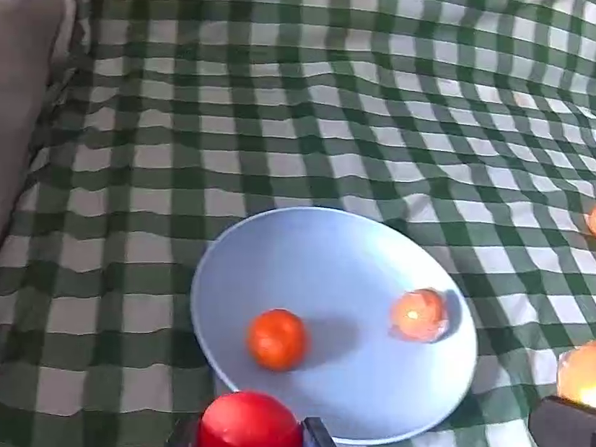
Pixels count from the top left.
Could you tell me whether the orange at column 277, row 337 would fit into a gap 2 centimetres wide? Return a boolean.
false

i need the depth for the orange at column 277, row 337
About 31.5 centimetres.

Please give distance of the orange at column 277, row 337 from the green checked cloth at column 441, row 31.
Looks like 50.7 centimetres.

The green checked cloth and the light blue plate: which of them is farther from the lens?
Looks like the green checked cloth.

